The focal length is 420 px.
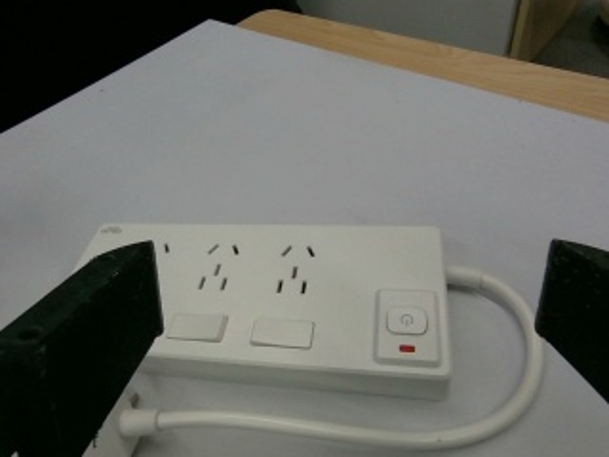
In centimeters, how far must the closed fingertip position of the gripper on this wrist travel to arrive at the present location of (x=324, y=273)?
10.5

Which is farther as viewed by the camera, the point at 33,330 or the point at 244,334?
the point at 244,334

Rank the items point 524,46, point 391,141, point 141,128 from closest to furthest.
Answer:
point 391,141, point 141,128, point 524,46

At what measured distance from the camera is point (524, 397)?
0.587 ft

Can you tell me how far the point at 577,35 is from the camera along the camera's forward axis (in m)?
1.497

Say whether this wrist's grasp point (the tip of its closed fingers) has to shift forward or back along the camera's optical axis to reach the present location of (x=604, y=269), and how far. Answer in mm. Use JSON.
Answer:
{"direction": "back", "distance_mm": 36}

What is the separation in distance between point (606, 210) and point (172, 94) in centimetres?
38.4

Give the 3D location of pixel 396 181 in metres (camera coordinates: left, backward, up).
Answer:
(-0.064, -0.288, 0.033)

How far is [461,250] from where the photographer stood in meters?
0.242

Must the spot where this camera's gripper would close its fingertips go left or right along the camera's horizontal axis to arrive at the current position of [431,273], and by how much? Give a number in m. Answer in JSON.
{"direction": "right", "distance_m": 0.053}

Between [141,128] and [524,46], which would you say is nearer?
[141,128]

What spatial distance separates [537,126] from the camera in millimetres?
302

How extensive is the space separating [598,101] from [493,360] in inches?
10.67

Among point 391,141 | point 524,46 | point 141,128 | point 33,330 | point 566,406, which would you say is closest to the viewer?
point 33,330

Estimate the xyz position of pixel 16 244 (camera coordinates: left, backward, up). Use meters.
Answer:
(0.212, -0.306, -0.012)

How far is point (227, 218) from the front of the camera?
0.289 m

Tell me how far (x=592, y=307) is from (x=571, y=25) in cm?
191.9

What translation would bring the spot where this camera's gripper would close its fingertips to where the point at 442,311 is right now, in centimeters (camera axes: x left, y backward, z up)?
(-5.3, -7.9, -3.2)

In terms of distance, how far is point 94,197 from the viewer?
32.9cm

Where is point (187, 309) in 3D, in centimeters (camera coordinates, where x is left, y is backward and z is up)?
(6.0, -21.4, -4.2)

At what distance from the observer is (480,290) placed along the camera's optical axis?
8.70 inches

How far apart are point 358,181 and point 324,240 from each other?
79 mm

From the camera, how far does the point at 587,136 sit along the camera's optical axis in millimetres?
288

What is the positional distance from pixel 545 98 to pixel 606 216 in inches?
6.19

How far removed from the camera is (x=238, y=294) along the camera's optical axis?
0.707 ft

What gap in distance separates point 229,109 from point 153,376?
0.826ft

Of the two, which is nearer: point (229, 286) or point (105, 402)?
point (105, 402)
